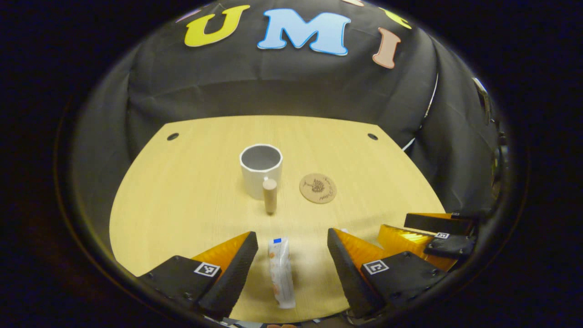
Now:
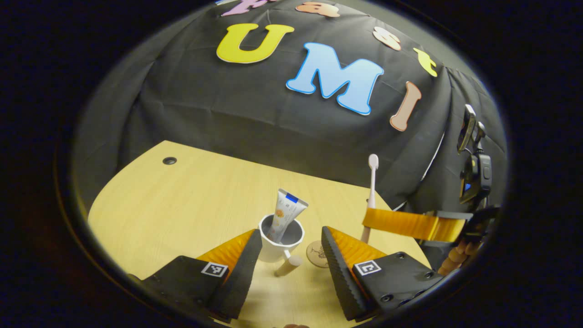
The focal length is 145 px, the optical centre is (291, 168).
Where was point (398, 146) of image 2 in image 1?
[391, 82]
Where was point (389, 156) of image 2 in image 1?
[384, 92]
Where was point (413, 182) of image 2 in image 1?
[417, 118]
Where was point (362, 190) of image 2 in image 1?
[362, 126]
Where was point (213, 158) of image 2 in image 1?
[210, 123]
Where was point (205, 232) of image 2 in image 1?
[208, 177]
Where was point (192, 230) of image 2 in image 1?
[198, 179]
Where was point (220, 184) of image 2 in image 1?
[219, 139]
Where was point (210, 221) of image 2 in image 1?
[212, 168]
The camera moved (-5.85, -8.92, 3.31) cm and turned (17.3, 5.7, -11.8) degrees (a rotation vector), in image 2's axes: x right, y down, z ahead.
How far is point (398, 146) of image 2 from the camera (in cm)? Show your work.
Match in image 1: (391, 82)
Lens distortion: too large to triangulate
Depth by eye ≈ 60.1 cm
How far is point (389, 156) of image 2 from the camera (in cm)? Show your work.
Match in image 1: (384, 92)
Lens distortion: too large to triangulate
Depth by eye ≈ 64.2 cm
